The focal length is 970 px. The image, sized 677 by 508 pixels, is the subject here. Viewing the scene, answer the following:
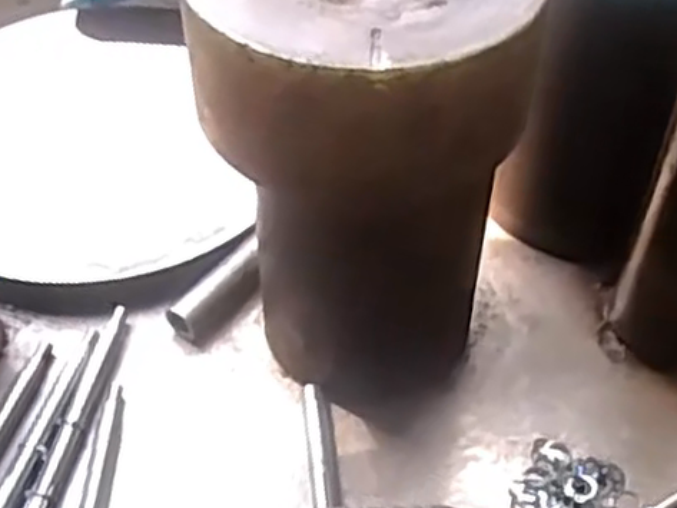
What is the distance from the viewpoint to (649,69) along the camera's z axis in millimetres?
510

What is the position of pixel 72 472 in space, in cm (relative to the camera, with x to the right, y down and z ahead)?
(-12.9, 10.7, 47.1)

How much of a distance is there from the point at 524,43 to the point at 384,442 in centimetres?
21.8

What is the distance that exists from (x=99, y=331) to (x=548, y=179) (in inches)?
10.44

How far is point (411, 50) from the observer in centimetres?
34.6

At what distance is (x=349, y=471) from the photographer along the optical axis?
47.9cm

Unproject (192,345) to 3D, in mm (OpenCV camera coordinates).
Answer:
(-80, 50, 531)

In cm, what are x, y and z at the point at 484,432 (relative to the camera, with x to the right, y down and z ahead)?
(7.4, 9.1, 48.9)

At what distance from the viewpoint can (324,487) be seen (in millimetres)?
463

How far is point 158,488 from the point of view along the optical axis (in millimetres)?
483

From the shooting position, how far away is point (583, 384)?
51.5cm

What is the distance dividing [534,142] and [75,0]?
13.35 inches

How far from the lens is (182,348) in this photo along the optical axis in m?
0.533

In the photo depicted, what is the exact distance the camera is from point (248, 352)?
531 millimetres

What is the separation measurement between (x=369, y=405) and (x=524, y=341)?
0.317 ft

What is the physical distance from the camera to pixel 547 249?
578 millimetres
